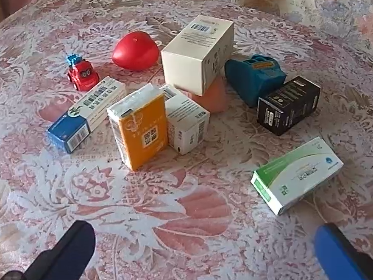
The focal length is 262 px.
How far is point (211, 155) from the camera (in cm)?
28.4
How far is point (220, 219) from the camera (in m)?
0.236
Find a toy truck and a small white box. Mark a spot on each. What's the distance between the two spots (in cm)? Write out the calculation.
Toy truck: pixel (82, 72), depth ≈ 30.6 cm
Small white box: pixel (188, 123), depth ≈ 25.9 cm
Difference in the image plane ≈ 16.2 cm
Depth difference = 30.6 − 25.9 = 4.7 cm
Straight-line distance = √(difference in the image plane² + depth difference²) = √(16.2² + 4.7²) = 16.9 cm
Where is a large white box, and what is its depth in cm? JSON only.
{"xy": [197, 53], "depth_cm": 25.9}
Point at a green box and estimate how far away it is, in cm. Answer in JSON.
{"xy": [296, 174], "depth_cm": 25.3}
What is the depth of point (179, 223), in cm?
23.0
